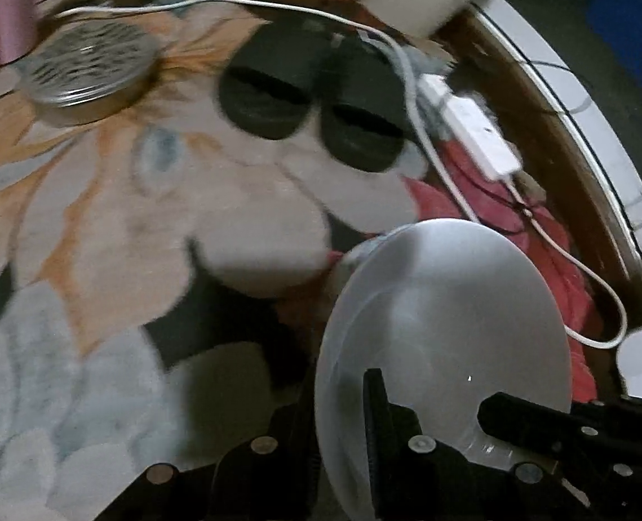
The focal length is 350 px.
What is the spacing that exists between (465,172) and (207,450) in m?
0.413

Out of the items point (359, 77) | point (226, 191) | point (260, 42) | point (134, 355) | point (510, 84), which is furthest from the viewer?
point (510, 84)

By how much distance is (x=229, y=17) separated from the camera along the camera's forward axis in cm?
36.3

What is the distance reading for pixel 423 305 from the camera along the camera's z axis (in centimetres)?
13.1

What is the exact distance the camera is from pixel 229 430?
0.199 m

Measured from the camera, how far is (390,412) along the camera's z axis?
8.6 cm

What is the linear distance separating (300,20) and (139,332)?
42.0 cm

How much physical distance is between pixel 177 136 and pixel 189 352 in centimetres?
18.0

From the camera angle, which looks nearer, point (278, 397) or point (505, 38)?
point (278, 397)

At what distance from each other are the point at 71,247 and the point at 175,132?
13.1 centimetres

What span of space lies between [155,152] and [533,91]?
0.603 m

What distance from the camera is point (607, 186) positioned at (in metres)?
0.434

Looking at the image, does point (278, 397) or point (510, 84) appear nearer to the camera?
point (278, 397)

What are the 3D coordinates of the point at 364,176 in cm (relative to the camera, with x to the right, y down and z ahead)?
(4.2, -8.3, 33.2)

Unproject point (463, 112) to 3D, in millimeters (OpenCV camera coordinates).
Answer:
(192, -211, 426)

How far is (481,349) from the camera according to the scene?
13.2 centimetres

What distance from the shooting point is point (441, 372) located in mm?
131

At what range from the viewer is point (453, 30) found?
57.1 cm

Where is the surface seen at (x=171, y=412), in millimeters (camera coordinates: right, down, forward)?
(-96, 93, 190)

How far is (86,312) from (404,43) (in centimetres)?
59.1

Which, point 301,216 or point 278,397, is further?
point 301,216

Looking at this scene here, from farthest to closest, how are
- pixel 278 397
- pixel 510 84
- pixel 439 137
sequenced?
1. pixel 510 84
2. pixel 439 137
3. pixel 278 397

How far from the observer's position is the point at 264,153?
0.970 ft
